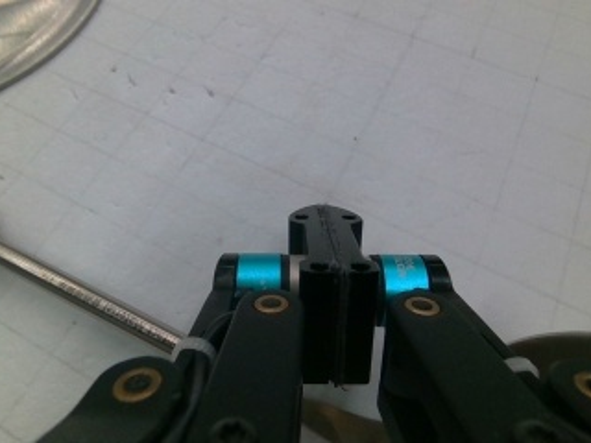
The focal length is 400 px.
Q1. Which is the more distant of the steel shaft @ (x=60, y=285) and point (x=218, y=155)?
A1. point (x=218, y=155)

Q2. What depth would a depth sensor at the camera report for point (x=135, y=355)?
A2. ~10.7 centimetres

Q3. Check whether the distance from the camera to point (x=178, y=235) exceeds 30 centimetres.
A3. no

